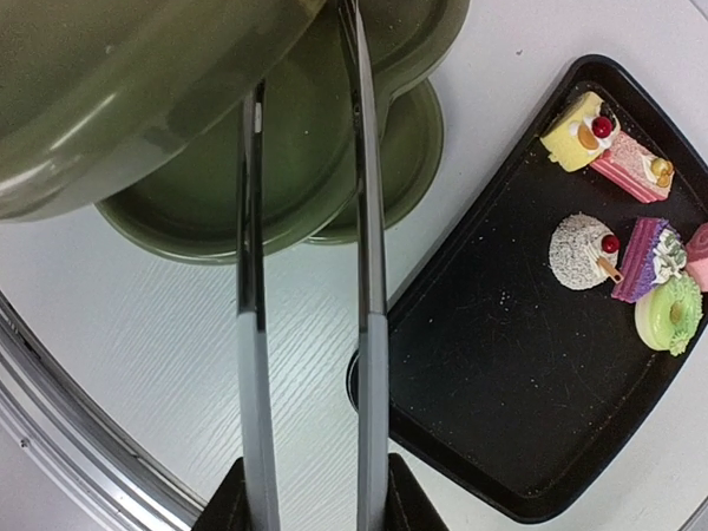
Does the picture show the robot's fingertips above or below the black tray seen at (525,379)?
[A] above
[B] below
[B]
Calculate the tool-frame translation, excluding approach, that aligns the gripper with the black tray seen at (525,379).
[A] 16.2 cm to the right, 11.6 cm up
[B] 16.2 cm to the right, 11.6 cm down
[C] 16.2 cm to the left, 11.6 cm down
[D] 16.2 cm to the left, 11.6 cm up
[B]
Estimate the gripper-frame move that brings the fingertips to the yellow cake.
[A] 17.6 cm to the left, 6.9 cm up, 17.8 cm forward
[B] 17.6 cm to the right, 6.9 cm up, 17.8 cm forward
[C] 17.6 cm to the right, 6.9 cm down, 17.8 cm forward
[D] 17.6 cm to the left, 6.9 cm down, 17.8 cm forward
[B]
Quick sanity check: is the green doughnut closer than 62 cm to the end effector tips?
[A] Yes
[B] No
[A]
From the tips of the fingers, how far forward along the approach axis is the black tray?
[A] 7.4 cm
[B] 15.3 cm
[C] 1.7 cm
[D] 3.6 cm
[B]
